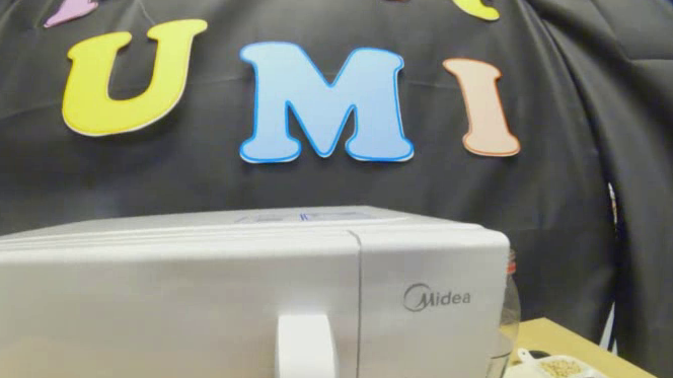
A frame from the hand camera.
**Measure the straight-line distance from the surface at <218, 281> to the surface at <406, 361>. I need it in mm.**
~99mm

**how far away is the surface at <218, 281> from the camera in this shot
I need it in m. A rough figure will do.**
~0.12m

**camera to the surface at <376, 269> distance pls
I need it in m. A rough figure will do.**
~0.13m

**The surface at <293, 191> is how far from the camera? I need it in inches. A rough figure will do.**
~24in

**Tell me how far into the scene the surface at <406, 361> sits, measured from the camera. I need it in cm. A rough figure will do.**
~13cm

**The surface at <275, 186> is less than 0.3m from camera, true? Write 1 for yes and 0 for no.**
0

